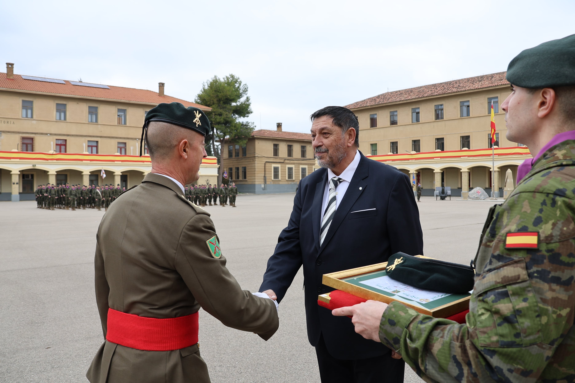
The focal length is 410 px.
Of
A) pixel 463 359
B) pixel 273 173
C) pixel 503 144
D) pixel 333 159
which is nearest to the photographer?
pixel 463 359

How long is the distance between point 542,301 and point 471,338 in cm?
19

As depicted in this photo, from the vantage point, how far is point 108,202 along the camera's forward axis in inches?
1089

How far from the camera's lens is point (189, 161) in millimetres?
2094

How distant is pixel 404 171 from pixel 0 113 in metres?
42.6

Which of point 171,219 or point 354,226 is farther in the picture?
point 354,226

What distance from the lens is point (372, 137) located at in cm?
5016

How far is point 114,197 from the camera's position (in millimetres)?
29359

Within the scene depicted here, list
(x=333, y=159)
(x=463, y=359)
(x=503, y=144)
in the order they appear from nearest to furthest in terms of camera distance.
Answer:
(x=463, y=359) → (x=333, y=159) → (x=503, y=144)

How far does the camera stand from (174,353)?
182 cm

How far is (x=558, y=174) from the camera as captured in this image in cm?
107

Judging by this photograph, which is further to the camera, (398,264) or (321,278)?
(321,278)

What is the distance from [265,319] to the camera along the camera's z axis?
6.62ft

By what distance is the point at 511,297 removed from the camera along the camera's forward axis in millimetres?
1013

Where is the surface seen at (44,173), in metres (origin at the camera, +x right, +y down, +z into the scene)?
(-23.61, -1.77, 40.16)

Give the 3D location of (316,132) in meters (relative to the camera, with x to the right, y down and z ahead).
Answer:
(0.20, -0.41, 2.88)

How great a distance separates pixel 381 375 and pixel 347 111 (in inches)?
67.0

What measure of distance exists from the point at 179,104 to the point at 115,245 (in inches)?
28.6

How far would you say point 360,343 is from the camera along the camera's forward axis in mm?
2363

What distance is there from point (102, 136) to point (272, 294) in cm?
4588

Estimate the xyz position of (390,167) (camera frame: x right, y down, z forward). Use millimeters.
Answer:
(707, -168, 2846)

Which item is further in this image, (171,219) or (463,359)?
(171,219)

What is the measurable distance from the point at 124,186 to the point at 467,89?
1428 inches
